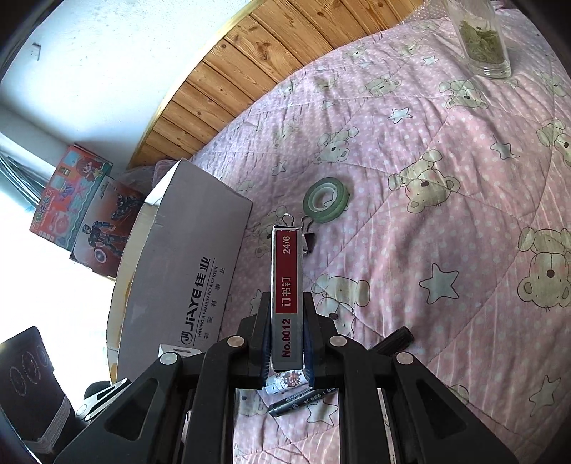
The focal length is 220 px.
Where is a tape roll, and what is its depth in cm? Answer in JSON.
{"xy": [330, 187], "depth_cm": 21.2}
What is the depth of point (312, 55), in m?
0.382
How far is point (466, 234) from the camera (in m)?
0.114
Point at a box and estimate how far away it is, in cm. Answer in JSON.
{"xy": [189, 255], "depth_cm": 23.0}
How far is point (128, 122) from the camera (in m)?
0.585
